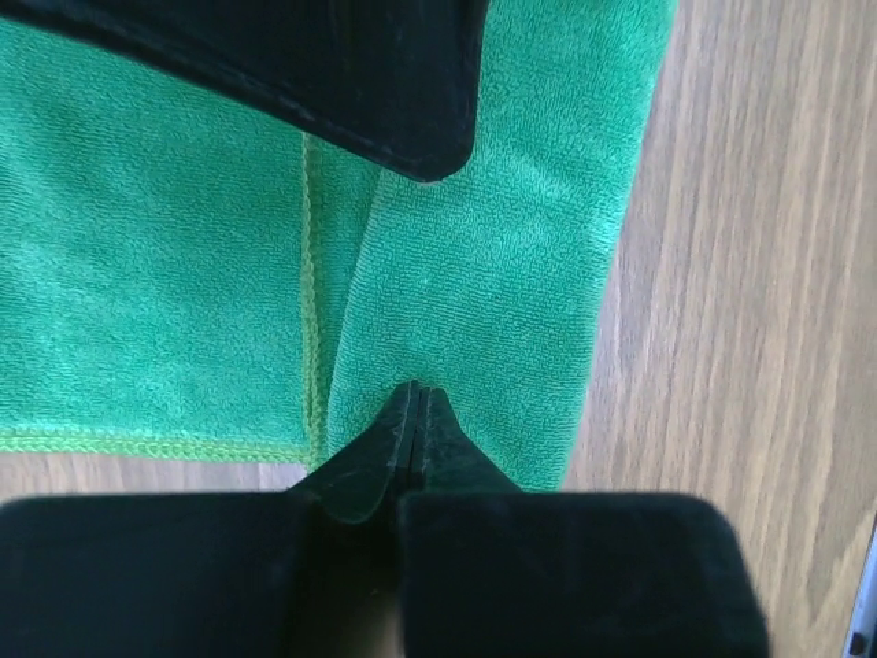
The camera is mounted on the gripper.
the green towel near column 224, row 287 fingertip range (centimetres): 6.9
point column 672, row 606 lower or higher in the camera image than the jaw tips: lower
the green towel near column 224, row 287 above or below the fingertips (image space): above
